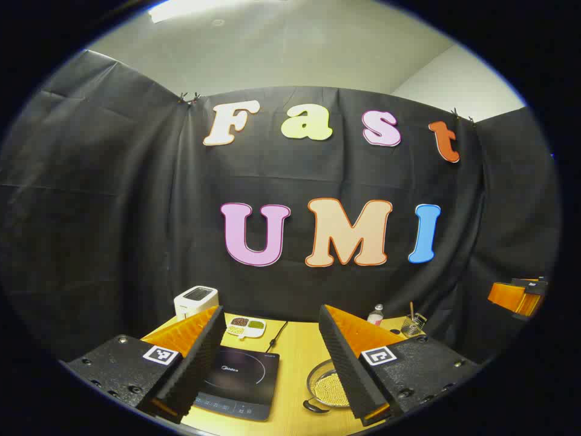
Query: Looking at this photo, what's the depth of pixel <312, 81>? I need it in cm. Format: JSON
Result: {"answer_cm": 100.9}
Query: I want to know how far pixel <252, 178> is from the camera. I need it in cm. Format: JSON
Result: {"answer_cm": 82.1}
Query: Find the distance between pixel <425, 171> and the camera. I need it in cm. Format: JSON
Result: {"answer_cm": 77.0}
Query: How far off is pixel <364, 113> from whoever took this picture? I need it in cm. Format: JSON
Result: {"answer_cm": 79.4}
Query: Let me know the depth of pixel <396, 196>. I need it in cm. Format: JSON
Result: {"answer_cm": 77.4}
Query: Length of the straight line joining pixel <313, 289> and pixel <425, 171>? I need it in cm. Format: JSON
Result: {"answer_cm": 83.8}
